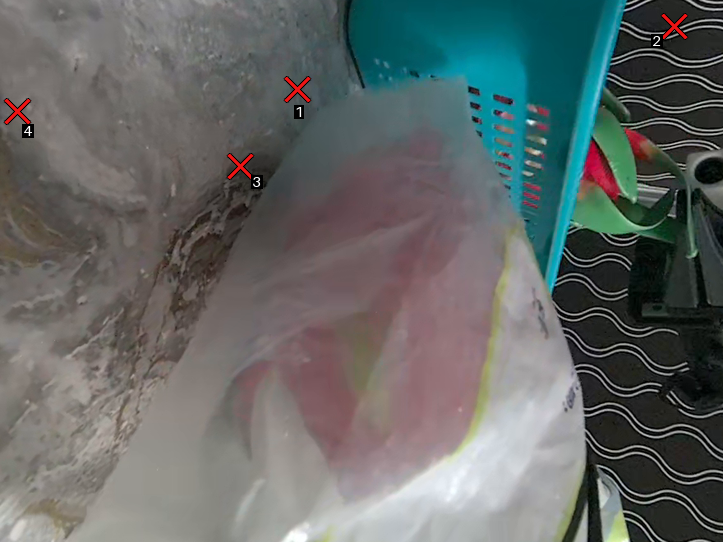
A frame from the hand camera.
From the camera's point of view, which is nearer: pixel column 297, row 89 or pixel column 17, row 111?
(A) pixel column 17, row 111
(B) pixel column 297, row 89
(A) pixel column 17, row 111
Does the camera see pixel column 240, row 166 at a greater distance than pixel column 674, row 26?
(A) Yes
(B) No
(B) No
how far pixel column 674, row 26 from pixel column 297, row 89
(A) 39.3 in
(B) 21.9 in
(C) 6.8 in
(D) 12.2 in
(B) 21.9 in
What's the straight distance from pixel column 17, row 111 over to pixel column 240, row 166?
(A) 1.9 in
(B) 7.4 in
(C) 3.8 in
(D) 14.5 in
(C) 3.8 in
